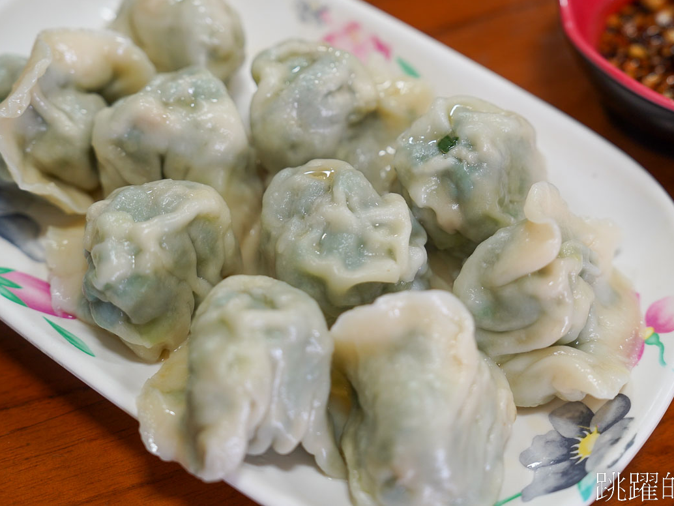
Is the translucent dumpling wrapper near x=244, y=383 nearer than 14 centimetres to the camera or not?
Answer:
no
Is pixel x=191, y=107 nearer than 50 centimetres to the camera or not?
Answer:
yes
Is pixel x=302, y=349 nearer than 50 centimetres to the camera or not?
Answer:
yes
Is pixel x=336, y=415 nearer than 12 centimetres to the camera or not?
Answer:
no
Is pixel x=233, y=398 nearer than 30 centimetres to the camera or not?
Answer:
yes
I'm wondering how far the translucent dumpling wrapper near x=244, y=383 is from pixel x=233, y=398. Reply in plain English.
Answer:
Straight-line distance, pixel x=233, y=398 to the translucent dumpling wrapper near x=244, y=383: 0.4 centimetres.
